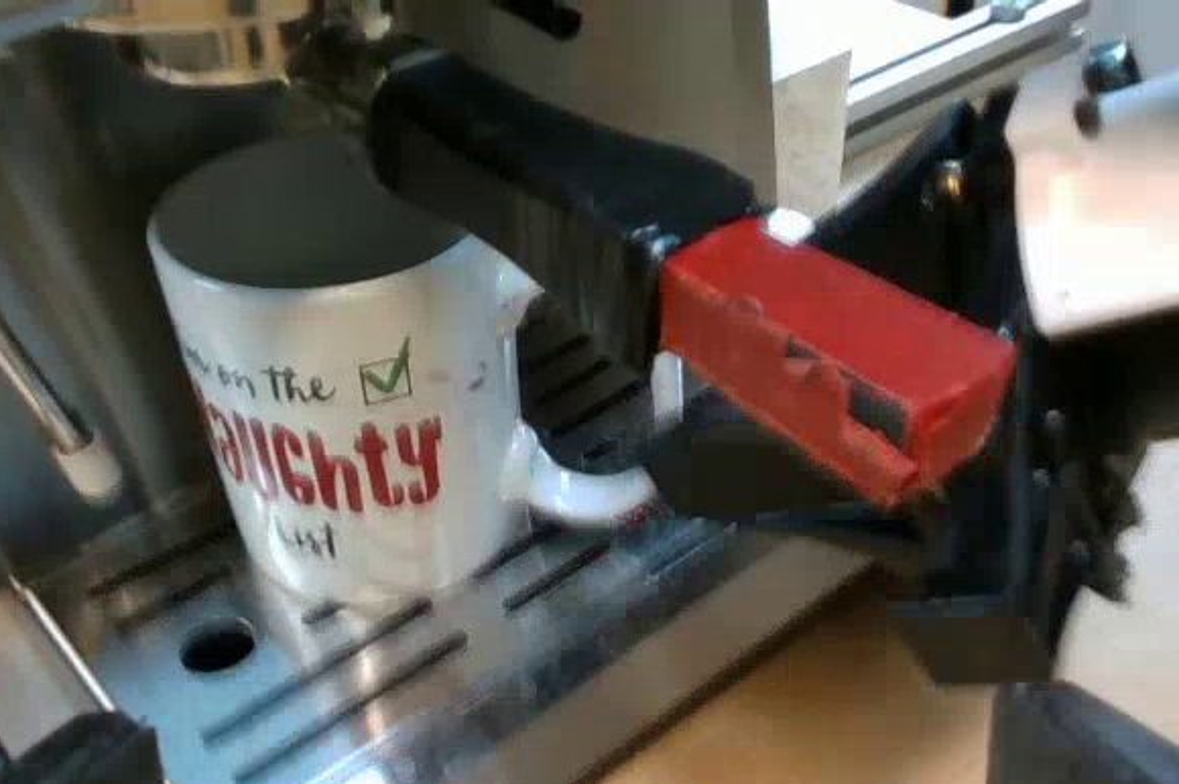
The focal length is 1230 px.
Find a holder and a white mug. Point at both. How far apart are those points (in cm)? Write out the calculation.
Holder: at (529, 173), depth ≈ 18.7 cm
White mug: at (346, 407), depth ≈ 27.6 cm
Difference in the image plane ≈ 5.0 cm
Depth difference = 27.6 - 18.7 = 8.9 cm
Straight-line distance = √(difference in the image plane² + depth difference²) = √(5.0² + 8.9²) = 10.2 cm
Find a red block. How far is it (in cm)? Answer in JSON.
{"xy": [824, 356], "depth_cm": 15.6}
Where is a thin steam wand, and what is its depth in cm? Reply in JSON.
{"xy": [11, 366], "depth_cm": 29.5}
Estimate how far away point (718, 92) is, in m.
0.413
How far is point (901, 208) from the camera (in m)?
0.240
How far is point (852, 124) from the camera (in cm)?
57.3
